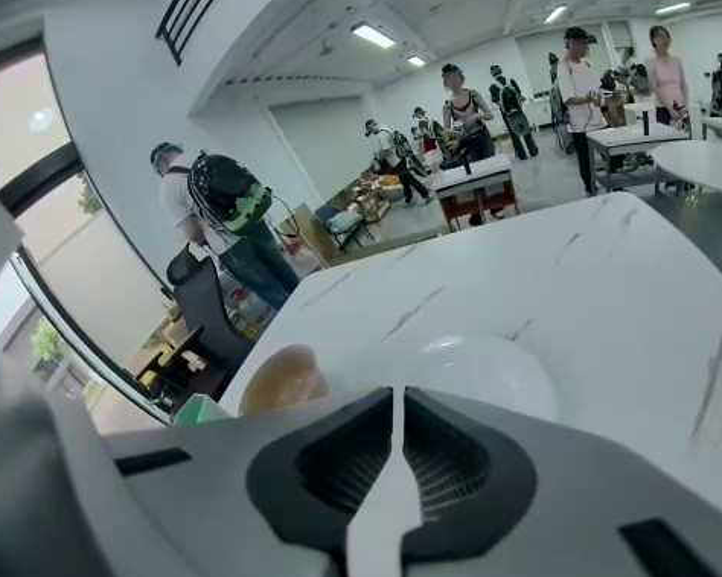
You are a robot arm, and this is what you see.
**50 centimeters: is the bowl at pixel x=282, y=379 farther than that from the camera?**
no

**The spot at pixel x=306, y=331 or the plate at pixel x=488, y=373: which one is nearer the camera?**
Closer: the plate at pixel x=488, y=373

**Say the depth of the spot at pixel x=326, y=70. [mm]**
Roughly 3294 millimeters from the viewpoint.

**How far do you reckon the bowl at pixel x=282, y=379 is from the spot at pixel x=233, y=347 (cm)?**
Best guess: 113.1 centimeters.

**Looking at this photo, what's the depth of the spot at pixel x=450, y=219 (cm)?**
Looks like 177.5 centimeters.

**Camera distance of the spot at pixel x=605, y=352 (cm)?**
The spot at pixel x=605, y=352 sits about 12.2 centimeters away.

